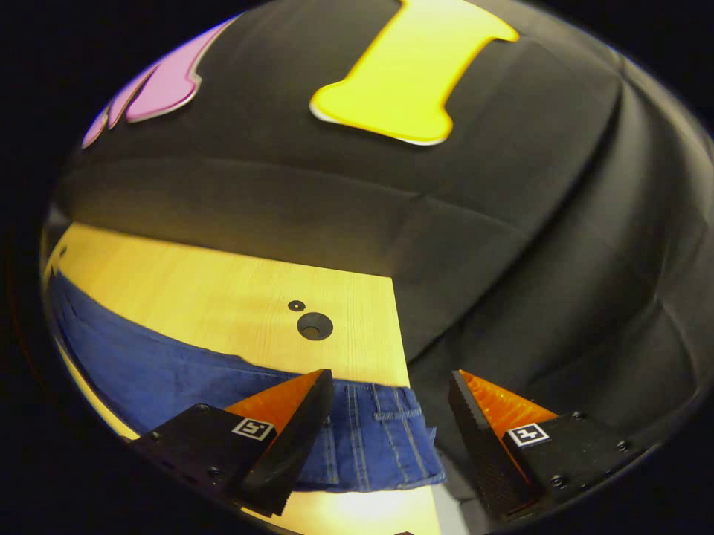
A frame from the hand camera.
Question: Would you say point <226, 290> sits under 200 millimetres away from the camera? Answer yes or no.
Answer: no

Question: how much farther is point <388, 214> compared to point <366, 154>
Answer: around 74 millimetres

Question: What's the camera depth reading for point <486, 209>?
Answer: around 320 millimetres

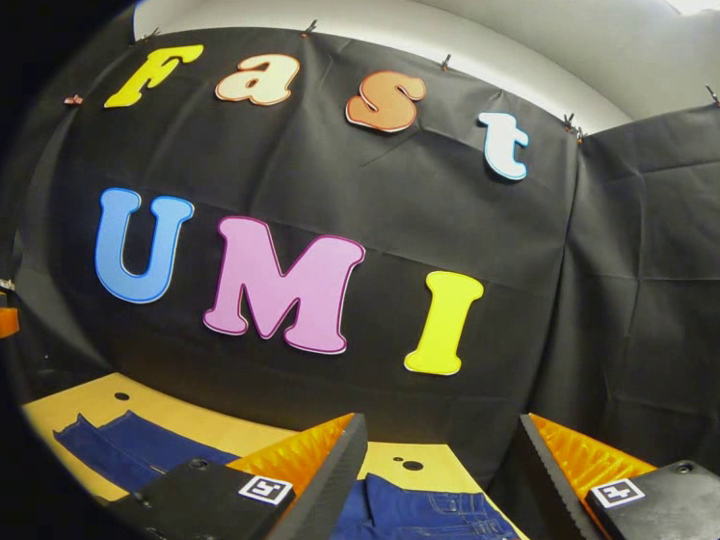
Question: Would you say point <226, 182> sits under 300 millimetres away from the camera? Answer yes or no.
Answer: no

Question: What's the camera depth reading for point <277, 90>?
Answer: around 756 millimetres

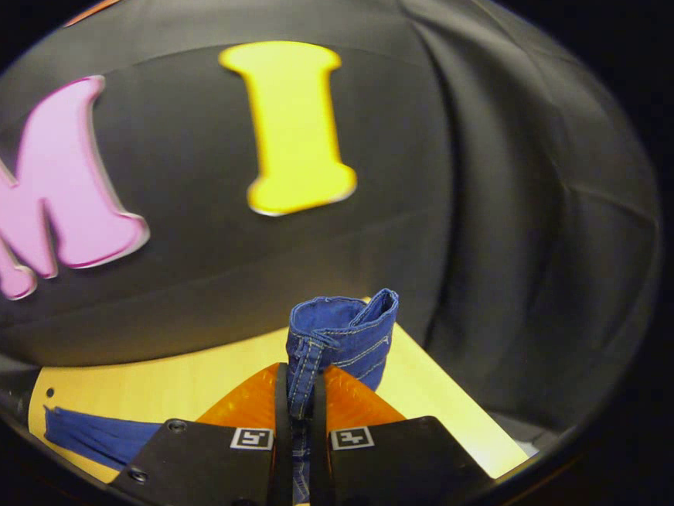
Question: Would you say point <451, 354> sits under 1000 millimetres away from the camera? Answer yes or no.
Answer: yes

Question: What's the camera depth reading for point <276, 104>?
Answer: around 267 millimetres

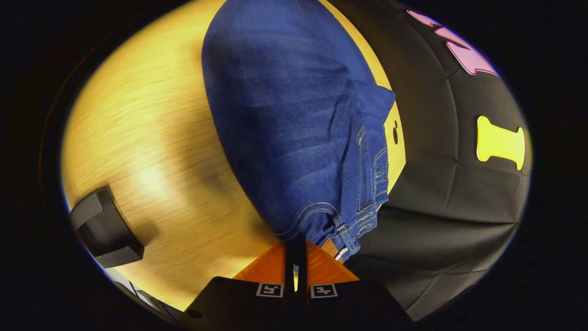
Question: Would you say point <241, 242> sits under 60 millimetres away from the camera? Answer yes or no.
Answer: no

Question: What's the camera depth reading for point <289, 82>?
Answer: around 108 millimetres

